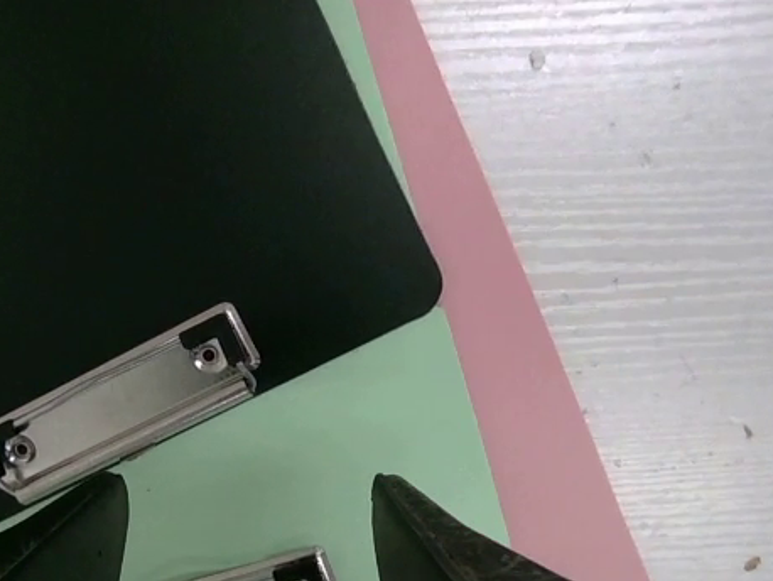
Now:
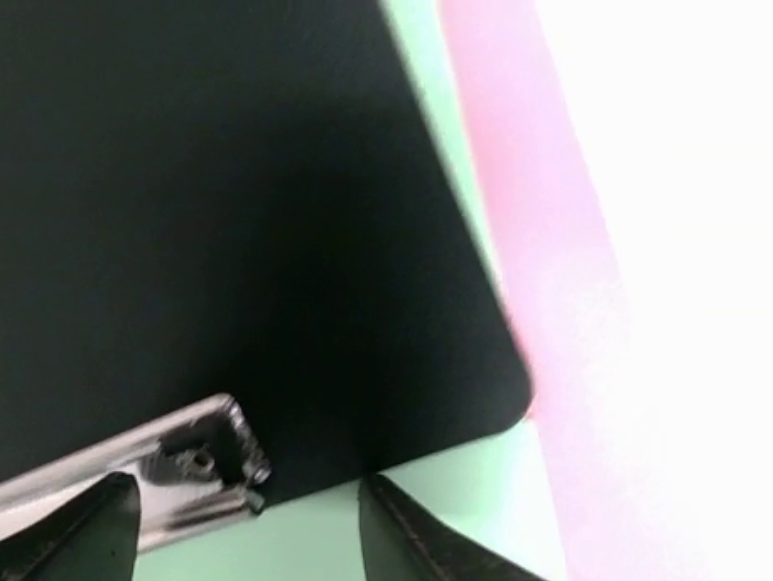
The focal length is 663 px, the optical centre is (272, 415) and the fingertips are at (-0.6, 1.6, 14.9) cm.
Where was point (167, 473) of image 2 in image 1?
[182, 366]
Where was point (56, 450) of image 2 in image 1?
[96, 356]
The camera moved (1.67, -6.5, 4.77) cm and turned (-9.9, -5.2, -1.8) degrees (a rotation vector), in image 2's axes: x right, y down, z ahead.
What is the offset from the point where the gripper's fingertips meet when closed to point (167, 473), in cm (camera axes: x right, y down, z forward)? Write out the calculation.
In image 1: (182, 366)
Lens distortion: small
Corrected for the turn = (182, 366) rotated by (9.9, 5.2, 1.8) degrees = (245, 247)
Parallax in y = 247 - 473 = -226 px
Pixels from centre = 247 - 415 = -168 px
Depth = (focal length * move down - pixels from centre * move ahead) / parallax = (663 * (-6.5) - (-168) * 4.77) / (-226) = (-4309.5 - (-801.36)) / (-226) = -3508.14 / (-226) = 15.5 cm
Right of the camera = (x - centre x) * depth / focal length = (167 - 272) * 15.5 / 663 = -2.5 cm
Down from the camera = (y - centre y) * depth / focal length = (473 - 415) * 15.5 / 663 = 1.4 cm
From the fingertips = (right, down, depth) - fingertips = (-2.5, 1.4, 15.5) - (-0.6, 1.6, 14.9) = (-1.9, -0.2, 0.6) cm
Between the fingers? maybe
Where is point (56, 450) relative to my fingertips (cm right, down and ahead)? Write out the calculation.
In image 1: (96, 356)
Lens distortion: small
Corrected for the turn = (96, 356) rotated by (9.9, 5.2, 1.8) degrees = (158, 235)
Parallax in y = 235 - 450 = -215 px
Pixels from centre = 235 - 415 = -180 px
Depth = (focal length * move down - pixels from centre * move ahead) / parallax = (663 * (-6.5) - (-180) * 4.77) / (-215) = (-4309.5 - (-858.6)) / (-215) = -3450.9 / (-215) = 16.1 cm
Right of the camera = (x - centre x) * depth / focal length = (56 - 272) * 16.1 / 663 = -5.2 cm
Down from the camera = (y - centre y) * depth / focal length = (450 - 415) * 16.1 / 663 = 0.8 cm
From the fingertips = (right, down, depth) - fingertips = (-5.2, 0.8, 16.1) - (-0.6, 1.6, 14.9) = (-4.6, -0.8, 1.2) cm
Between the fingers? maybe
